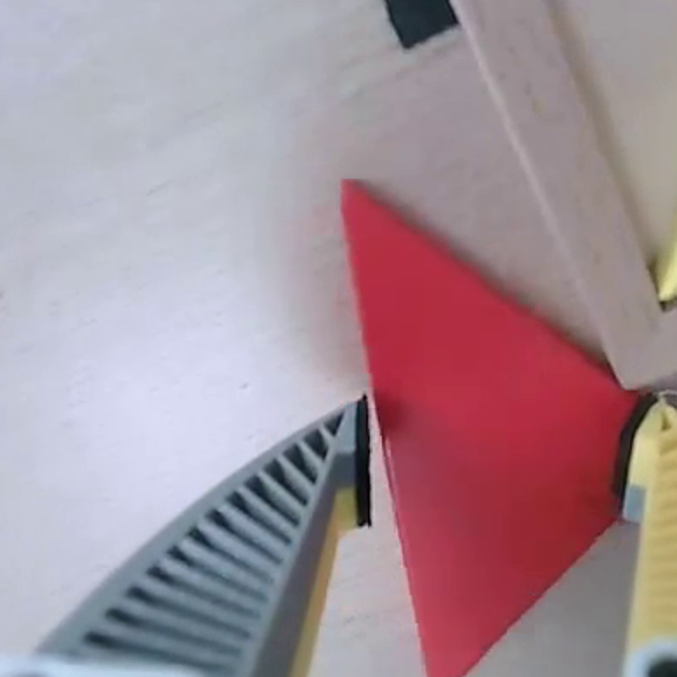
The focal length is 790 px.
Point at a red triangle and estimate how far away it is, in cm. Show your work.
Position in the image: (502, 422)
Edge pixels: (383, 441), (634, 395)
Span in pixels = √((634 - 383)² + (441 - 395)²) = 255 px
Actual span ≈ 4.1 cm
Depth = focal length · actual span / span in pixels = 790 · 4.1 / 255 = 12.7 cm
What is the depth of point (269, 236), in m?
0.119
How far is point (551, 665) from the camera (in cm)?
15.1
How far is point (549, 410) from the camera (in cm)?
12.5
